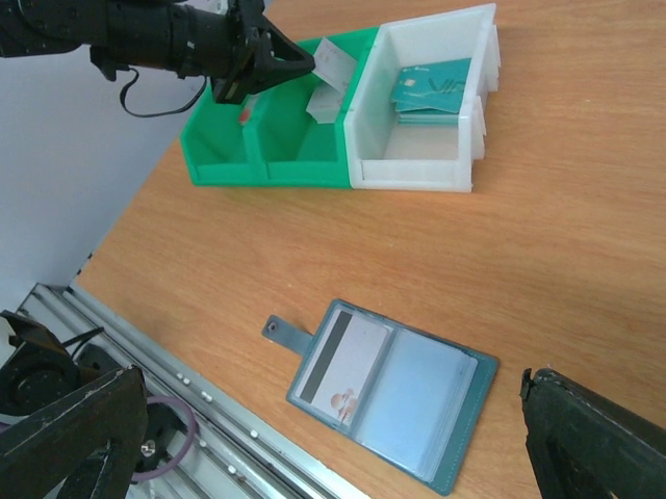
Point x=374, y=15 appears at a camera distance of 59.6 centimeters.
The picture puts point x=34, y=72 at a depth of 56.7 centimeters.
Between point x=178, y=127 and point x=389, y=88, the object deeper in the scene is point x=178, y=127.
